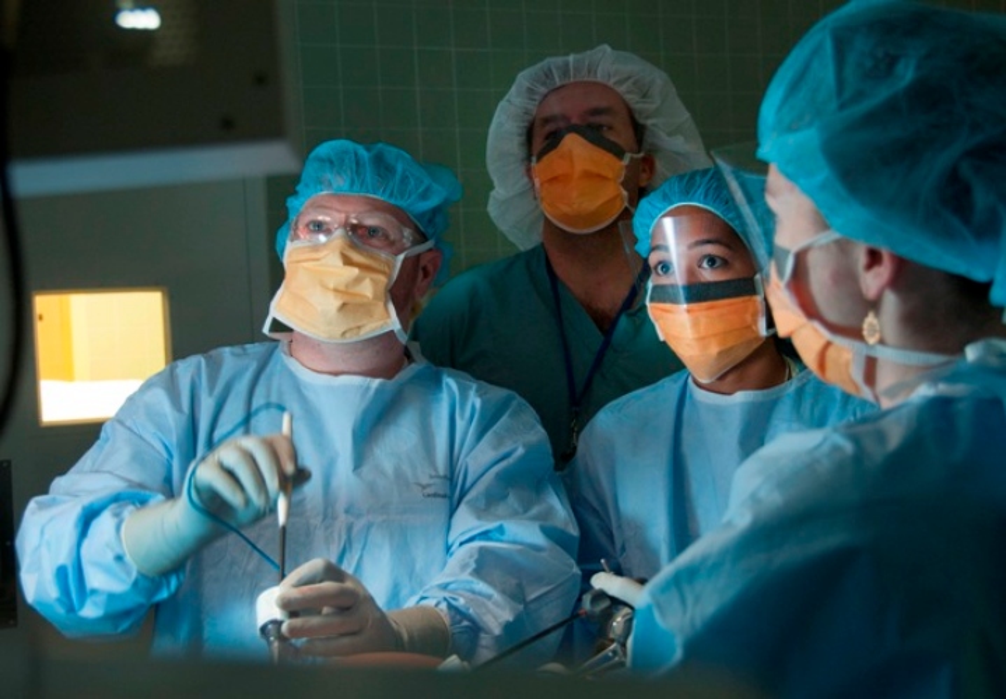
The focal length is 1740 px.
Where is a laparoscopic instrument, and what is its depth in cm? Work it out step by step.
Location: (269, 597)
Edge pixels: (274, 661), (288, 413)
Span in the image = sqrt((288 - 274)^2 + (661 - 413)^2) = 248 px
Actual span: about 24.7 cm
Depth = focal length * actual span / span in the image = 1740 * 24.7 / 248 = 173.3 cm
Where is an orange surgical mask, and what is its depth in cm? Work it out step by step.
Location: (829, 344)
Edge pixels: (770, 276), (894, 392)
Span in the image = sqrt((894 - 770)^2 + (392 - 276)^2) = 170 px
Actual span: about 15.1 cm
Depth = focal length * actual span / span in the image = 1740 * 15.1 / 170 = 154.6 cm
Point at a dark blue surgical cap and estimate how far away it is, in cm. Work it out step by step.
Location: (377, 183)
Edge pixels: (301, 176), (461, 192)
Span in the image = sqrt((461 - 301)^2 + (192 - 176)^2) = 161 px
Actual span: about 18.8 cm
Depth = focal length * actual span / span in the image = 1740 * 18.8 / 161 = 203.2 cm
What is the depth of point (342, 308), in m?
1.99
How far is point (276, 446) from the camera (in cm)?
177.6
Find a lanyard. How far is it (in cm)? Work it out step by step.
Location: (598, 355)
Edge pixels: (561, 467), (642, 266)
Span in the image = sqrt((642 - 561)^2 + (467 - 266)^2) = 217 px
Actual span: about 27.9 cm
Depth = focal length * actual span / span in the image = 1740 * 27.9 / 217 = 223.7 cm
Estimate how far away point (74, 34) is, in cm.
119.7
